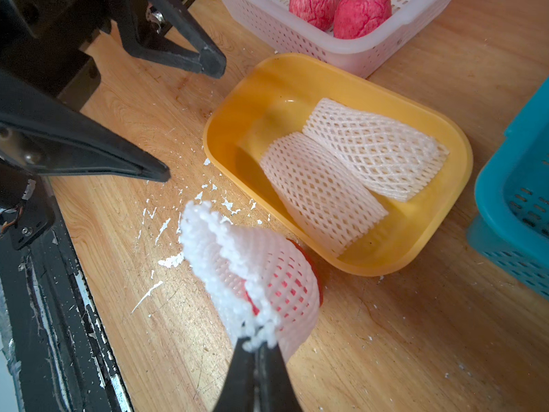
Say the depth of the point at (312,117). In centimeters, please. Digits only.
27
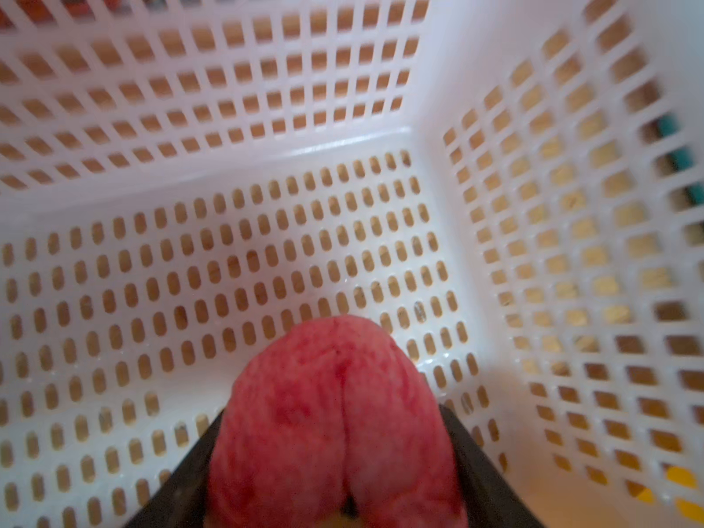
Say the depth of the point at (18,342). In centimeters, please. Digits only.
13
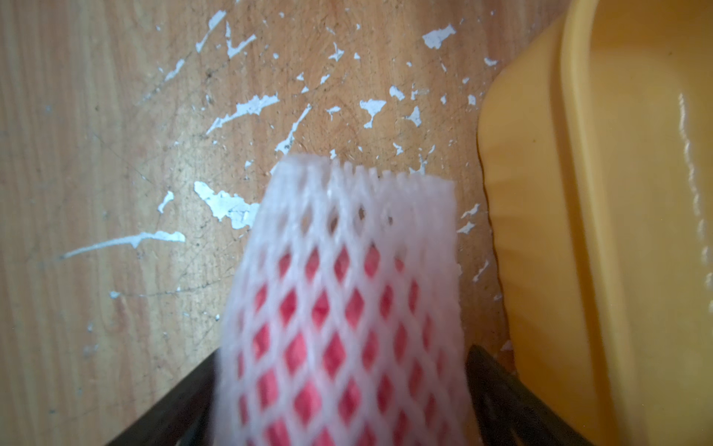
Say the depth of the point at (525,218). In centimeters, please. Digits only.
11
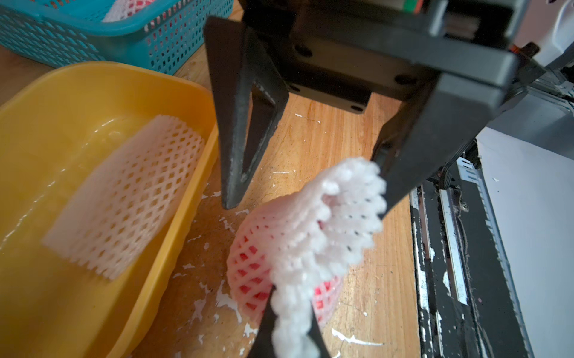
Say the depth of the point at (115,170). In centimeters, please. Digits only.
19
